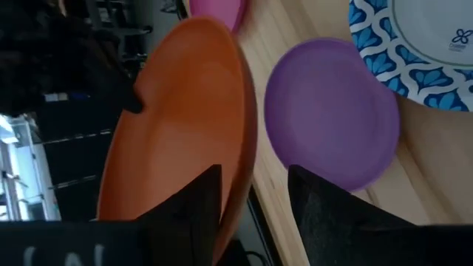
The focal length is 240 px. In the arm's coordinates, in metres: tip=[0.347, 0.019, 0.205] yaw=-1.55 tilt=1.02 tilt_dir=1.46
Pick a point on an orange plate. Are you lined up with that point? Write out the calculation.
Orange plate: at (191, 133)
Going straight down, the gripper lands at: (447, 126)
Error right in the picture ≈ -0.110 m
Error up in the picture ≈ -0.002 m
Picture right, in the arm's axes = (cos(yaw), sin(yaw)) = (cos(-1.55), sin(-1.55)) = (0.021, -1.000)
Picture up, in the arm's axes = (-sin(yaw), cos(yaw)) = (1.000, 0.021)
Move = error right · picture right + error up · picture up = -0.110 · (0.021, -1.000) + (-0.002) · (1.000, 0.021) = (-0.004, 0.110) m
Goal = tip + move = (0.347, 0.019) + (-0.004, 0.110) = (0.343, 0.129) m
Distance to move = √((-0.004)² + 0.110²) = 0.110 m
Lined up (within 0.02 m)? 0.110 ≥ 0.02, so no
